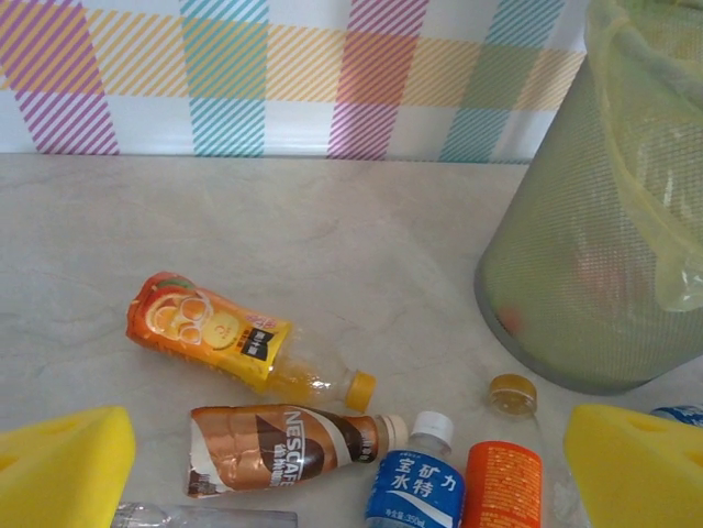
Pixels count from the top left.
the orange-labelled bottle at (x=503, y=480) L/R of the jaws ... Right.
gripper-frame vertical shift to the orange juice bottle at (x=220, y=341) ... Down by 5 inches.
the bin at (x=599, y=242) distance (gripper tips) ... 12 inches.
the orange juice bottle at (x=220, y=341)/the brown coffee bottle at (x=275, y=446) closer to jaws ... The brown coffee bottle.
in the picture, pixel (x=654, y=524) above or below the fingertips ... Below.
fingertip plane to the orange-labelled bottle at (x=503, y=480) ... 5 inches.
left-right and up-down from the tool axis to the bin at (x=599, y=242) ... Right by 7 inches / down by 2 inches.
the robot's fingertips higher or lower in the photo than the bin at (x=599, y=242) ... Lower.
